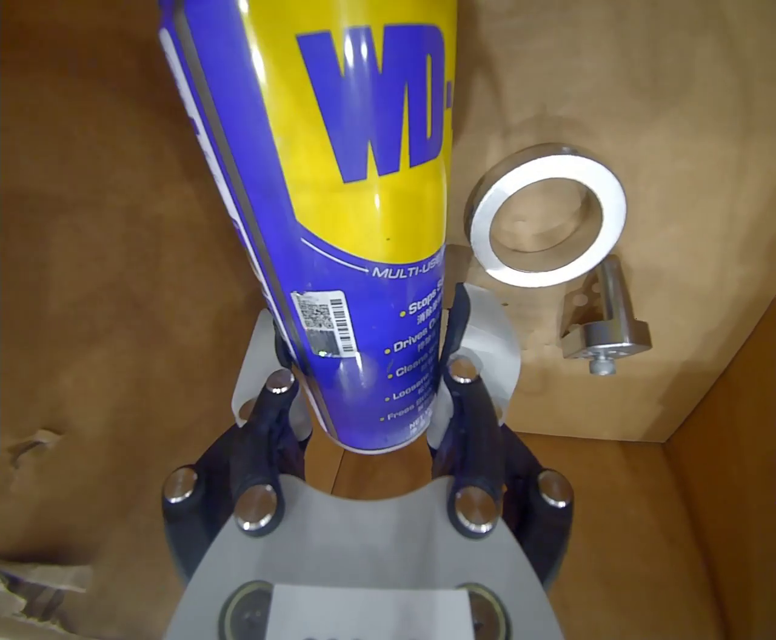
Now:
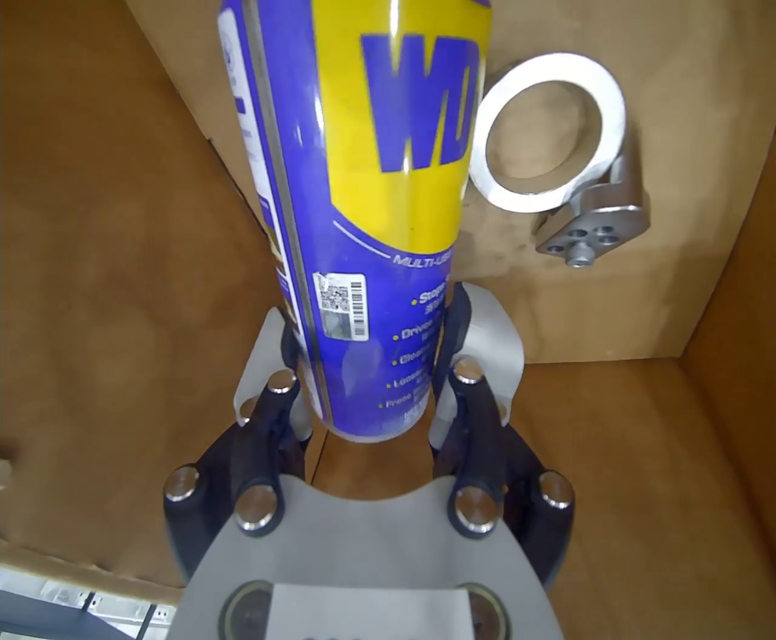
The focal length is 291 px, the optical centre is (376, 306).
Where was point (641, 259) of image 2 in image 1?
[647, 368]
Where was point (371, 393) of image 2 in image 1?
moved
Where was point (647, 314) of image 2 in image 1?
[643, 408]
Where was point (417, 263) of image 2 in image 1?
moved
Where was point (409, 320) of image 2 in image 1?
moved
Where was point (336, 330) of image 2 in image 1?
moved
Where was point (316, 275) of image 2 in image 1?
moved
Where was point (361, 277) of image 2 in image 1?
moved
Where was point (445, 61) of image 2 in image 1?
moved
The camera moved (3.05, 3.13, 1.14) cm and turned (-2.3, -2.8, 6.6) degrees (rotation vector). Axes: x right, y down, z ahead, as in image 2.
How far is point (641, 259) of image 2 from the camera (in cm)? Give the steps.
Match in image 1: (647, 368)
Lens distortion: too large to triangulate
Depth ≈ 12.3 cm
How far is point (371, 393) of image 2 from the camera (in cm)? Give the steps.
Match in image 1: it moved, so can't triangulate
Depth ≈ 10.4 cm
